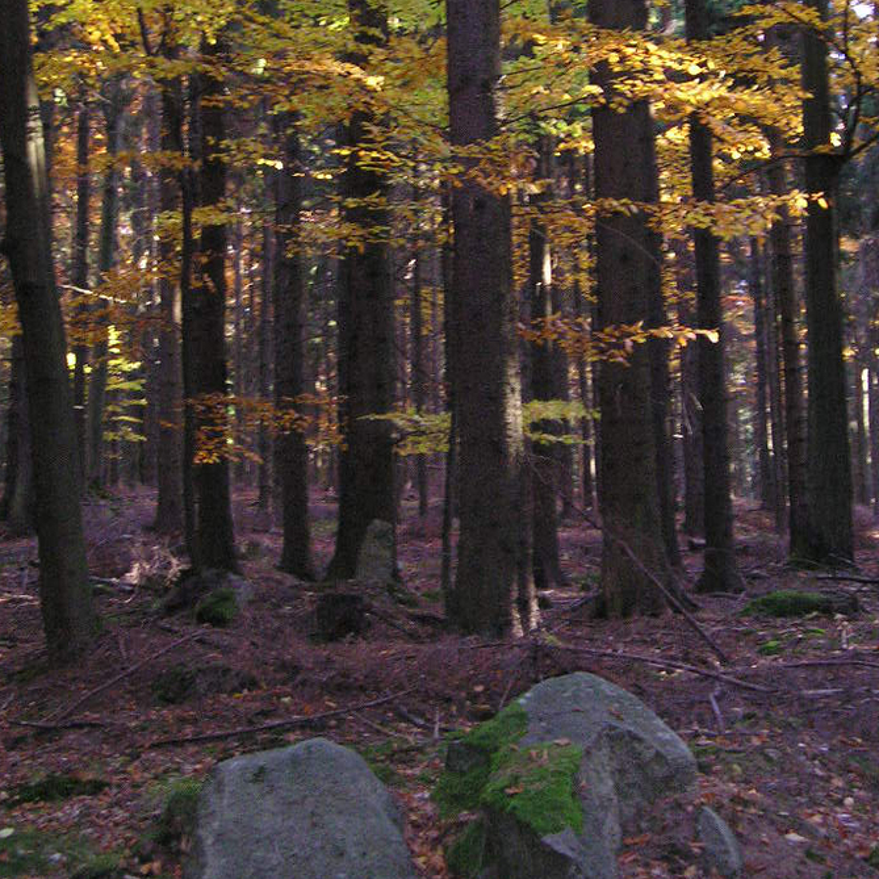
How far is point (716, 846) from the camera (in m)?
5.25
